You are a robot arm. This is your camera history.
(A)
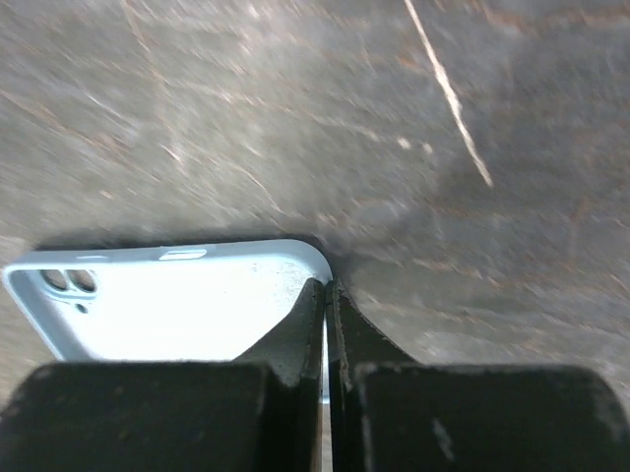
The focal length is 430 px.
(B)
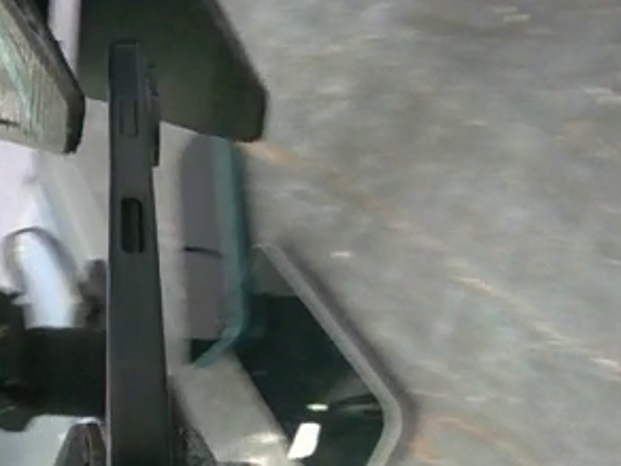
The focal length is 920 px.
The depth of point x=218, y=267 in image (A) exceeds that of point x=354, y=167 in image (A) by 34mm.
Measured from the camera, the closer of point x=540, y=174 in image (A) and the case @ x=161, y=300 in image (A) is point x=540, y=174 in image (A).
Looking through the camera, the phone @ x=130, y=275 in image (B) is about 134mm away.
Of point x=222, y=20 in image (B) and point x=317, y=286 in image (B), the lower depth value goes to point x=222, y=20 in image (B).
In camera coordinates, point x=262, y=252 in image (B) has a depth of 505mm.
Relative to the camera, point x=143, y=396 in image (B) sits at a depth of 120mm.
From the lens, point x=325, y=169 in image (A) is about 136mm away.
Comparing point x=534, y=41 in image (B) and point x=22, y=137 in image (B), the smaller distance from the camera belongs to point x=22, y=137 in image (B).
